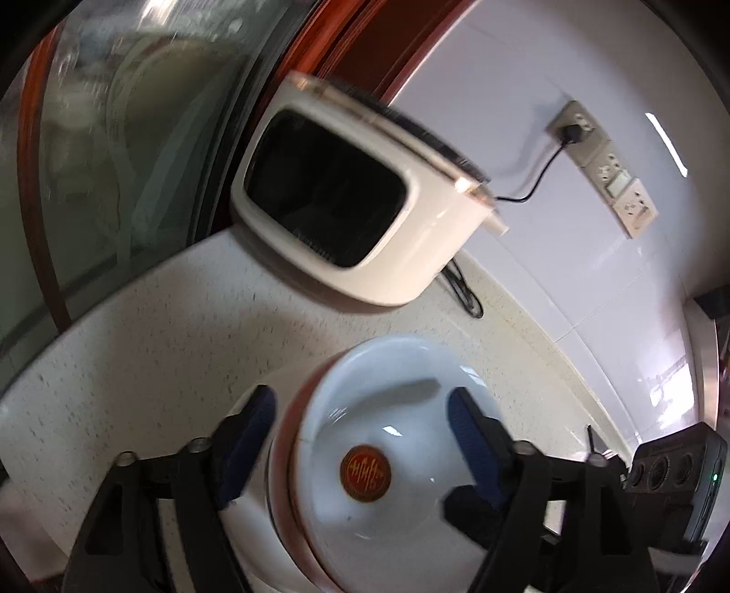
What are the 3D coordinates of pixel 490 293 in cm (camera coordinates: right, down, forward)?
(24.5, -3.7, 48.6)

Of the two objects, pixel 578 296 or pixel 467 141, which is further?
pixel 578 296

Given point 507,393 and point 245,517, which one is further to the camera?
point 507,393

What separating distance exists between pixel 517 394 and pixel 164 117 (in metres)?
0.643

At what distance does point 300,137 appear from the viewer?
0.503ft

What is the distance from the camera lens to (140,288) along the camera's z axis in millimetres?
162

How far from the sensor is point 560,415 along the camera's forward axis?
16.11 inches

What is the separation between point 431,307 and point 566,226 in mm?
304

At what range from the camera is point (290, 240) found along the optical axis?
193mm

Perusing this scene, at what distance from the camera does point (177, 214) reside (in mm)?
415

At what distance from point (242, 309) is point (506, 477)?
0.669ft

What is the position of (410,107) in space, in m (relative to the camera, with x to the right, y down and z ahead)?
(0.085, -0.342, 0.370)

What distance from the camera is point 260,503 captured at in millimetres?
123

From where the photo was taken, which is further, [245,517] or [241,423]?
[245,517]

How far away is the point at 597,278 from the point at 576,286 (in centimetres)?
5.3

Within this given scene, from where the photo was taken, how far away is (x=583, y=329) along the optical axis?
45.4 cm

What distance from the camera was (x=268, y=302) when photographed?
0.227 m

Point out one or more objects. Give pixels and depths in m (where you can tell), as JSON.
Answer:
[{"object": "wall socket", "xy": [591, 146]}, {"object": "speckled counter", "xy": [137, 365], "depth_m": 0.133}, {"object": "cream cooker", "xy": [356, 218], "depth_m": 0.169}, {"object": "glass cabinet door", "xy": [114, 173]}]
